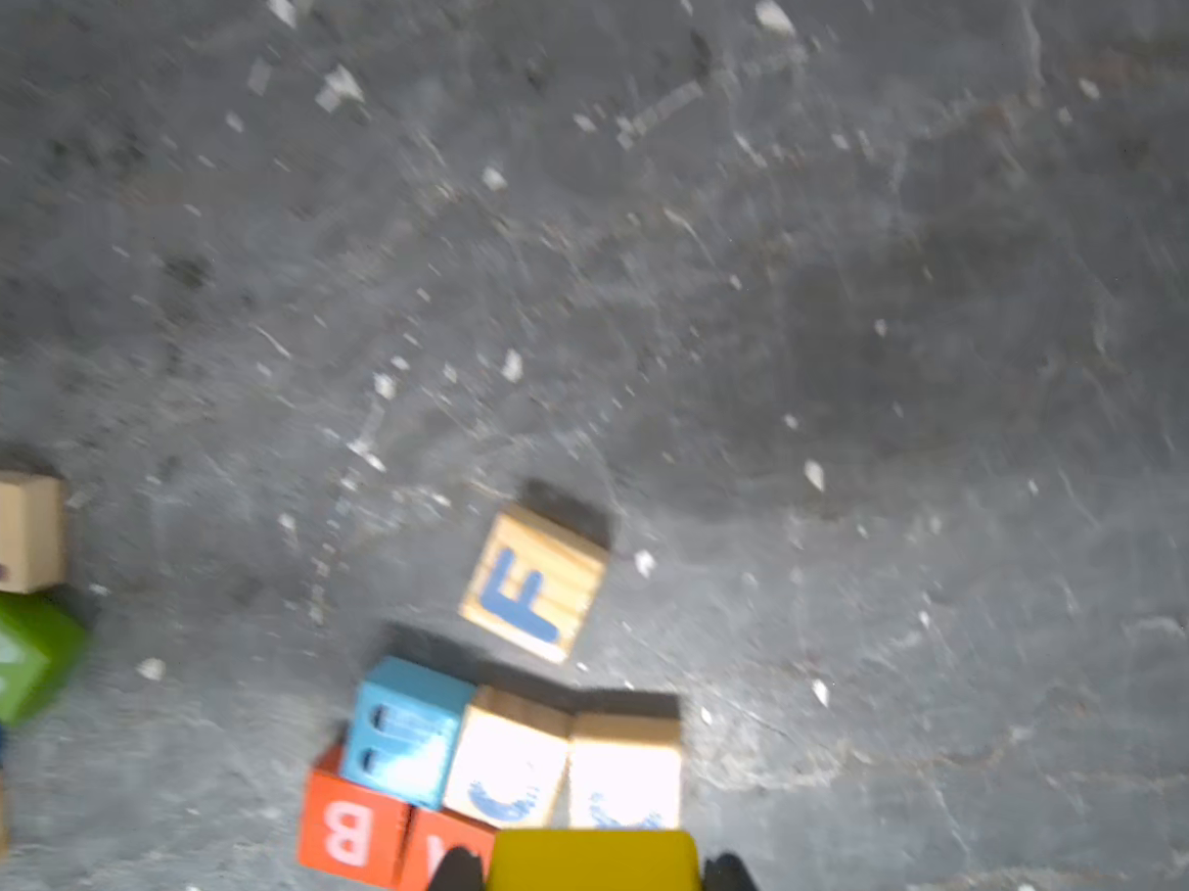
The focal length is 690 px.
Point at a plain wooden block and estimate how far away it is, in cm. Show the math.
Pixel: (508, 768)
Opposite edges: (457, 747), (563, 775)
Apparent span = sqrt((563 - 457)**2 + (775 - 747)**2) = 110 px
Actual span ~ 3.0 cm
Distance from the camera = focal length * actual span / apparent span = 690 * 3.0 / 110 = 18.8 cm
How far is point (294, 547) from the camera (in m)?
0.20
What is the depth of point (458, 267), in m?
0.18
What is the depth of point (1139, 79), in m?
0.16
